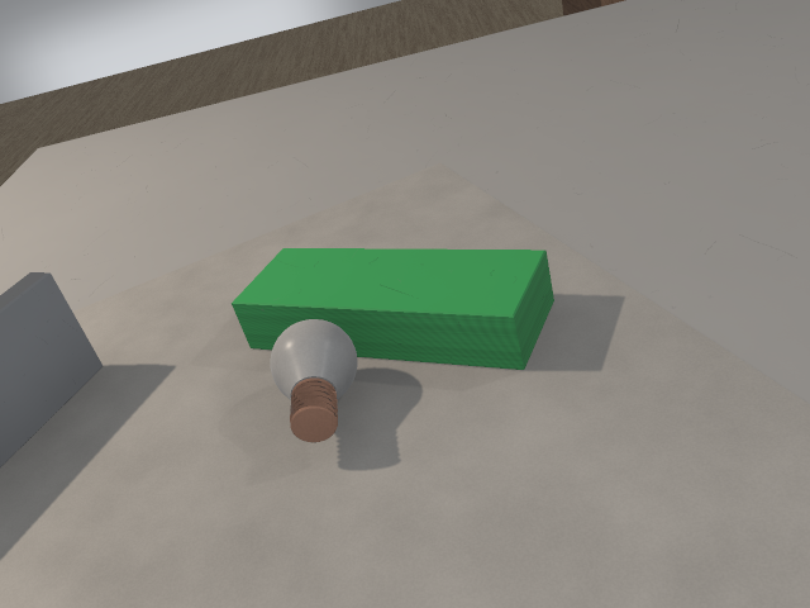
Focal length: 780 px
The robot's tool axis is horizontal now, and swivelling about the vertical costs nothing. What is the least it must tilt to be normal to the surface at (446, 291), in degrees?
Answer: 90°.
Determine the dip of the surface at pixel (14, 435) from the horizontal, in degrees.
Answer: 90°.
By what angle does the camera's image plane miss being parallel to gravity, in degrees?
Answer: 32°.
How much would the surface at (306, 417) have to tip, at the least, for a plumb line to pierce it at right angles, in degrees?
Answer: 89°.
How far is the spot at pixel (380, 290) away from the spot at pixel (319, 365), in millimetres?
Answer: 48 millimeters.
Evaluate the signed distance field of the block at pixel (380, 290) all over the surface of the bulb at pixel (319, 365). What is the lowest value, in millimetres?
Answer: 7 millimeters.
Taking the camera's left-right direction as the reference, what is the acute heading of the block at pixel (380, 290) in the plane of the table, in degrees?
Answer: 23°.
